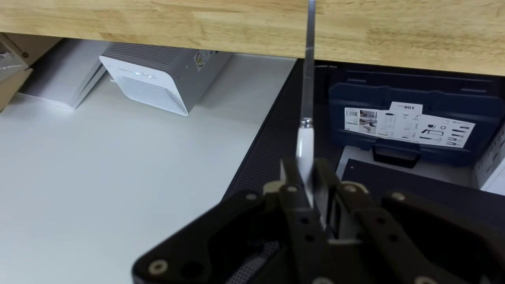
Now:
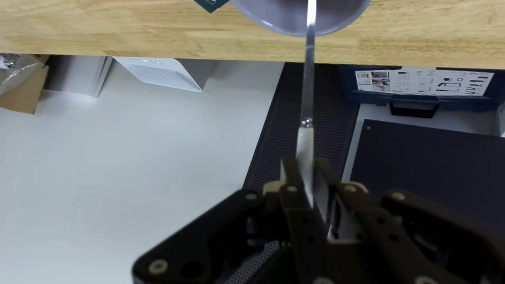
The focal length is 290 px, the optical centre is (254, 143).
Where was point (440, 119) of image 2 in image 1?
[420, 170]
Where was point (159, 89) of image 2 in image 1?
[143, 109]
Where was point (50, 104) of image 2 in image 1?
[21, 109]
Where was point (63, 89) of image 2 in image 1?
[41, 95]
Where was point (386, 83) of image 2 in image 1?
[373, 124]
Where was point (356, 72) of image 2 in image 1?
[346, 109]
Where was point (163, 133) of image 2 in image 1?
[137, 151]
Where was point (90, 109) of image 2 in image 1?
[64, 118]
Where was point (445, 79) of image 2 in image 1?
[429, 126]
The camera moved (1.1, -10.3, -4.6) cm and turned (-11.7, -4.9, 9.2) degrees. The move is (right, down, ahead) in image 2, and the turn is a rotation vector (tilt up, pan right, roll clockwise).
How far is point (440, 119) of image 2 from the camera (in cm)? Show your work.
Same point in image 1: (420, 170)
Lens distortion: small
Corrected for the turn = (420, 170) rotated by (11.7, 4.9, -9.2) degrees = (454, 80)
Shift in y = 80 - 119 = -39 px
Pixels from centre = 80 - 143 = -63 px
Depth = (focal length * move down - pixels from centre * move ahead) / shift = (290 * (-10.3) - (-63) * (-4.6)) / (-39) = (-2987 - 289.8) / (-39) = -3276.8 / (-39) = 84.0 cm
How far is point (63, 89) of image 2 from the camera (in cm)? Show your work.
Same point in image 1: (41, 95)
Lens distortion: small
Corrected for the turn = (41, 95) rotated by (11.7, 4.9, -9.2) degrees = (60, 69)
Shift in y = 69 - 89 = -20 px
Pixels from centre = 69 - 143 = -74 px
Depth = (focal length * move down - pixels from centre * move ahead) / shift = (290 * (-10.3) - (-74) * (-4.6)) / (-20) = (-2987 - 340.4) / (-20) = -3327.4 / (-20) = 166.4 cm
